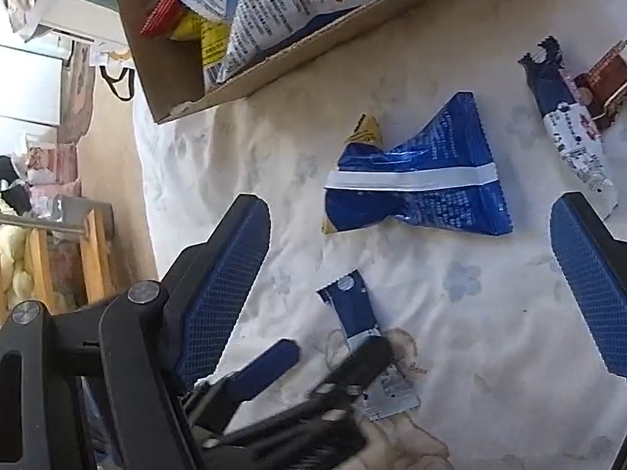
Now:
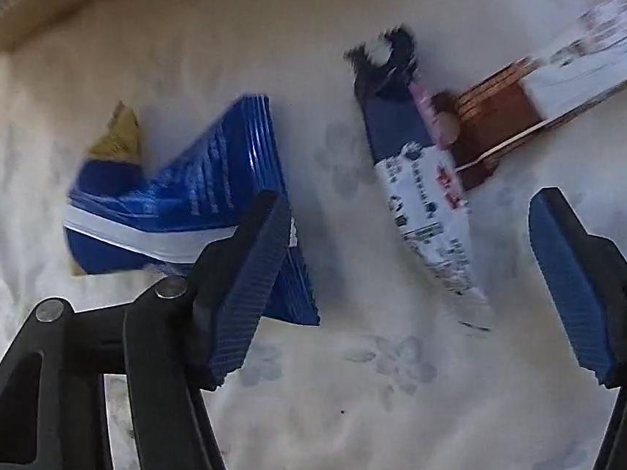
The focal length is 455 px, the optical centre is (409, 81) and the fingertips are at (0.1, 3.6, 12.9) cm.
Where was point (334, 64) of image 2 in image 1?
[511, 68]
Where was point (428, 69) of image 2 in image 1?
[569, 60]
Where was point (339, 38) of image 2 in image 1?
[512, 52]
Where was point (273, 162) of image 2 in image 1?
[480, 132]
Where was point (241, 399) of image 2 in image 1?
[447, 315]
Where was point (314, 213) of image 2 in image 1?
[508, 163]
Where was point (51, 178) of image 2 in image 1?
[295, 181]
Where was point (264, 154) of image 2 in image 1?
[475, 126]
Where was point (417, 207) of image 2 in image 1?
[569, 139]
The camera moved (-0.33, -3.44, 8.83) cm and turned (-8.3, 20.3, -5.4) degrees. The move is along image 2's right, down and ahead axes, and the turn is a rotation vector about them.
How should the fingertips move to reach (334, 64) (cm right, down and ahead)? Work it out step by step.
In image 1: (511, 68)
Lens distortion: small
Without the rotation = (511, 68) rotated by (8.3, -20.3, 5.4) degrees = (352, 3)
Shift in y = 3 - 64 = -61 px
Pixels from centre = 3 - 81 = -78 px
Depth = (focal length * move down - pixels from centre * move ahead) / shift = (455 * (-3.44) - (-78) * 8.83) / (-61) = (-1565.2 - (-688.74)) / (-61) = -876.46 / (-61) = 14.4 cm
Right of the camera = (x - centre x) * depth / focal length = (334 - 409) * 14.4 / 455 = -2.4 cm
Down from the camera = (y - centre y) * depth / focal length = (64 - 81) * 14.4 / 455 = -0.5 cm
Offset = (right, down, depth) - fingertips = (-2.4, -0.5, 14.4) - (0.1, 3.6, 12.9) = (-2.5, -4.1, 1.5) cm
Between the fingers? no
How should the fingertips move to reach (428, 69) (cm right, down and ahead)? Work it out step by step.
In image 1: (569, 60)
Lens distortion: small
Without the rotation = (569, 60) rotated by (8.3, -20.3, 5.4) degrees = (407, 3)
Shift in y = 3 - 69 = -66 px
Pixels from centre = 3 - 81 = -78 px
Depth = (focal length * move down - pixels from centre * move ahead) / shift = (455 * (-3.44) - (-78) * 8.83) / (-66) = (-1565.2 - (-688.74)) / (-66) = -876.46 / (-66) = 13.3 cm
Right of the camera = (x - centre x) * depth / focal length = (428 - 409) * 13.3 / 455 = 0.6 cm
Down from the camera = (y - centre y) * depth / focal length = (69 - 81) * 13.3 / 455 = -0.4 cm
Offset = (right, down, depth) - fingertips = (0.6, -0.4, 13.3) - (0.1, 3.6, 12.9) = (0.5, -4.0, 0.4) cm
Between the fingers? no
